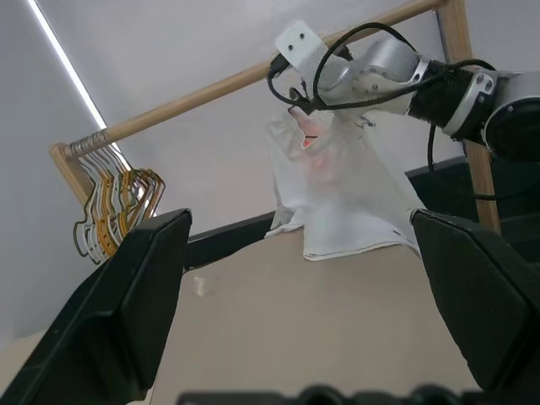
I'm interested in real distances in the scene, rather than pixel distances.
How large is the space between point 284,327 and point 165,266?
0.395 metres

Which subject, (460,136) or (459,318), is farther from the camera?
(460,136)

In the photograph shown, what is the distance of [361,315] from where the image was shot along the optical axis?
40.8 cm

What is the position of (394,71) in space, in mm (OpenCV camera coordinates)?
(120, -127, 315)

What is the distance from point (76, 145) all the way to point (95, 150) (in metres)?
0.034

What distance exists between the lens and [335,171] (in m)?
0.620

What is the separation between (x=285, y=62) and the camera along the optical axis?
380 millimetres

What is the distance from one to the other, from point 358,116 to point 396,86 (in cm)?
8.9

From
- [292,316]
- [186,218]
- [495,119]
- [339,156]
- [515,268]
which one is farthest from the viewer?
[339,156]

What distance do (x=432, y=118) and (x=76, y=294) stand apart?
1.141 feet

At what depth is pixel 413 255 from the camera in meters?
0.471

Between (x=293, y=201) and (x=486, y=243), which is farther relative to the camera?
(x=293, y=201)

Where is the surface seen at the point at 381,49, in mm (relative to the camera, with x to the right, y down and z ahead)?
(109, -150, 320)

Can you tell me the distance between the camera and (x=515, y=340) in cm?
6.3

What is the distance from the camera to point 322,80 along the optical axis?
36.2 cm

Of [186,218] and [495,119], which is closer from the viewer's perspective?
[186,218]

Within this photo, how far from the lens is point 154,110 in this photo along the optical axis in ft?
2.126

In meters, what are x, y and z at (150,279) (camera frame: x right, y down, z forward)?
(-0.025, 0.016, 0.071)

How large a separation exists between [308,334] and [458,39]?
0.544 meters

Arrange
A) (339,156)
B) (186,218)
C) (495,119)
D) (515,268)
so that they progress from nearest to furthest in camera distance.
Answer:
(515,268) → (186,218) → (495,119) → (339,156)

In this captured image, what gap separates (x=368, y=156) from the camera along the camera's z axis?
0.556 m

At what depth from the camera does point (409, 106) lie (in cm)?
33.3

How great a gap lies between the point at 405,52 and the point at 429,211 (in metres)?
0.271
